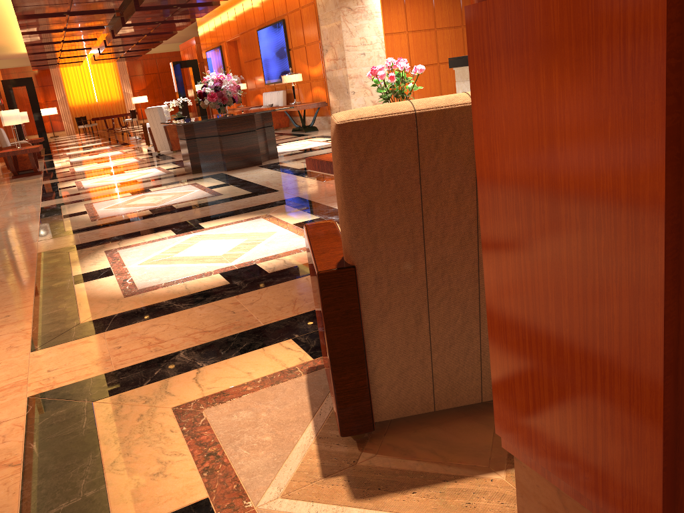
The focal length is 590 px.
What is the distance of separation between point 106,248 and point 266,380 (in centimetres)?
291

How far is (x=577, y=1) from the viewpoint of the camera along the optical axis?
724mm

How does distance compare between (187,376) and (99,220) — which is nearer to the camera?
(187,376)

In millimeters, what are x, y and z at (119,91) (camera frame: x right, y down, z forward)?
(-12331, -7841, 32764)

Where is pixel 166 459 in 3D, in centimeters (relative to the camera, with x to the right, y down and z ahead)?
(-53, 69, 179)

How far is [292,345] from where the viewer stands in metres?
2.47

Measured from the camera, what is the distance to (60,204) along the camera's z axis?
7288 mm

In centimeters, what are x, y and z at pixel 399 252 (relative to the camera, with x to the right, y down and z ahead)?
(15, 5, 155)

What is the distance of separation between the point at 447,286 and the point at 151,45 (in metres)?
24.5

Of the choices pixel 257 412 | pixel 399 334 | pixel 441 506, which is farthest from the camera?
pixel 257 412

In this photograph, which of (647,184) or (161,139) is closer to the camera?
(647,184)

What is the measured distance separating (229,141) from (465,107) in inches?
278

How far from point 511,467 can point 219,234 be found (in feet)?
11.2

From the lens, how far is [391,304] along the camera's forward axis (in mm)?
1600

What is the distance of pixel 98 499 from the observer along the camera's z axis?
5.42ft

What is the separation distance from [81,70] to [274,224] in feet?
103

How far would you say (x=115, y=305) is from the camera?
3256 mm

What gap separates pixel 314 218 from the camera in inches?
185

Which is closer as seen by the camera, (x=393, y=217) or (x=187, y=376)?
(x=393, y=217)

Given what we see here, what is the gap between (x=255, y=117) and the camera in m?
8.52

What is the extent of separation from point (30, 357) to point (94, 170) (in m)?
8.87

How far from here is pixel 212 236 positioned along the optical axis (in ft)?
14.9

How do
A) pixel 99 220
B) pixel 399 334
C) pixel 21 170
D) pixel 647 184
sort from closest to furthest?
pixel 647 184, pixel 399 334, pixel 99 220, pixel 21 170
